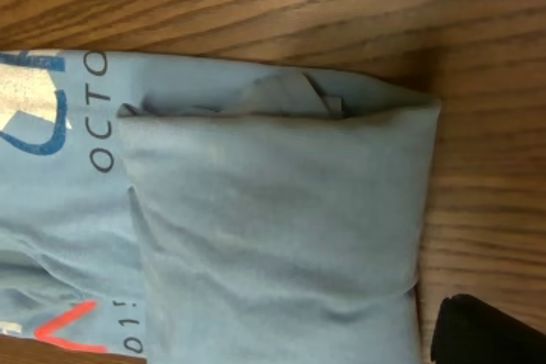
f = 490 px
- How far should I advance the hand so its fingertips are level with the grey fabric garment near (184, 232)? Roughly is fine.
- ~0.10 metres.
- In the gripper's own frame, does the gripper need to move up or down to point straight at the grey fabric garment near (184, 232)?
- Down.
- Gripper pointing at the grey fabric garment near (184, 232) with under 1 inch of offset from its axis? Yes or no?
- No.
